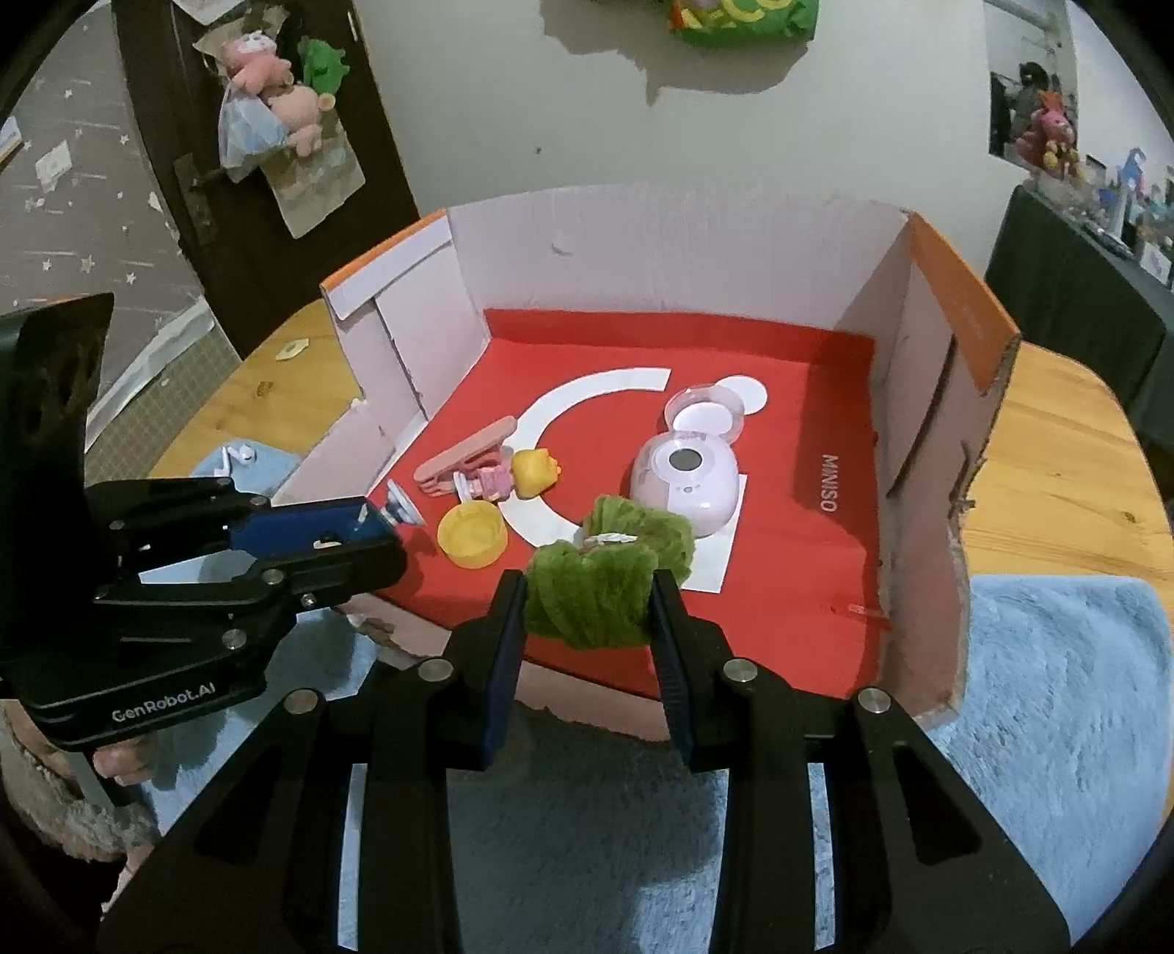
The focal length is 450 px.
<question>If you moved straight from the lens to each object at the same pace, which trip, to the fuzzy green scrunchie or the pink clip, would be slower?
A) the fuzzy green scrunchie B) the pink clip</question>
<answer>B) the pink clip</answer>
<question>If a waterline drawn on the image rose steadily from its bottom edge, which of the fuzzy green scrunchie or the pink clip would it reach last?
A) the pink clip B) the fuzzy green scrunchie</question>
<answer>A) the pink clip</answer>
<question>Towing the fuzzy green scrunchie and the pink clip away from the lens together, is the fuzzy green scrunchie the trailing one?
A) no B) yes</question>
<answer>B) yes</answer>
